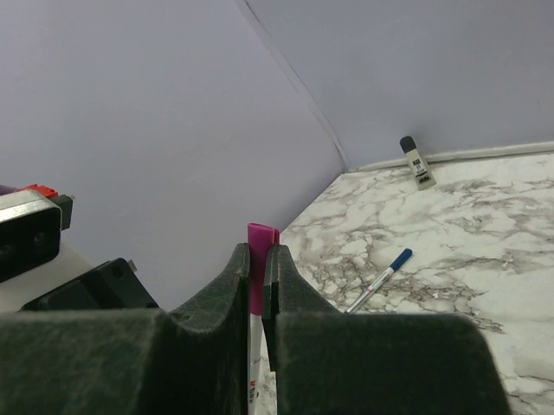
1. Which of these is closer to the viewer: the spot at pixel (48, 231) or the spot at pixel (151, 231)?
Of the spot at pixel (48, 231) and the spot at pixel (151, 231), the one in front from the camera's view is the spot at pixel (48, 231).
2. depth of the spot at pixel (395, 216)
Along the camera's viewing axis, the spot at pixel (395, 216) is 615 mm out.
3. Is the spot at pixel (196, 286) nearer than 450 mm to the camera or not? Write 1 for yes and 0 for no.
0
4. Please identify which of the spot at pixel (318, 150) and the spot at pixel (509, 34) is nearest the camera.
Between the spot at pixel (318, 150) and the spot at pixel (509, 34), the one that comes first in depth is the spot at pixel (509, 34).
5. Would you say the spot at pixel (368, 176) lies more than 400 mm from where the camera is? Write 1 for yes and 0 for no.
1
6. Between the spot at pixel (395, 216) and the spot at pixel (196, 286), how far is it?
The spot at pixel (196, 286) and the spot at pixel (395, 216) are 456 mm apart.
